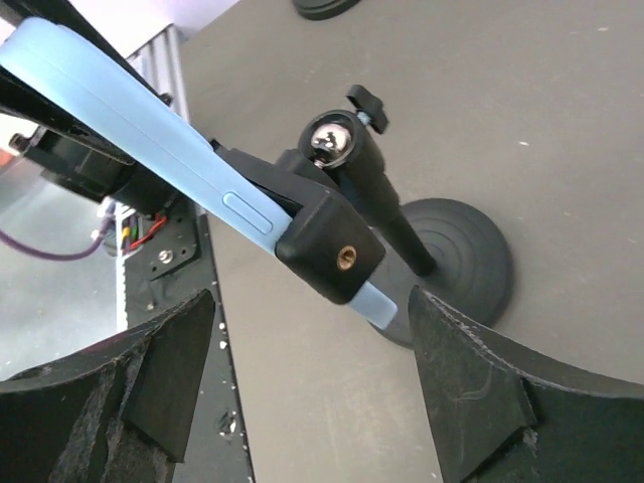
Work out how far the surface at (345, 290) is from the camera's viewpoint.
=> 12.0 centimeters
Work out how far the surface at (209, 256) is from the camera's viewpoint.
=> 39.2 centimeters
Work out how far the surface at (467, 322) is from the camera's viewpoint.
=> 10.9 centimeters
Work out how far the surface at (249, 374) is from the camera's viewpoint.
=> 32.7 centimeters
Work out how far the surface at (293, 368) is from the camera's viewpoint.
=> 31.2 centimeters
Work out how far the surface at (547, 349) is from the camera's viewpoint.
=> 24.1 centimeters
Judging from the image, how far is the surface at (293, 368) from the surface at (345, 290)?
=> 21.1 centimeters
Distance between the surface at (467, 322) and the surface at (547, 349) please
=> 17.1 centimeters
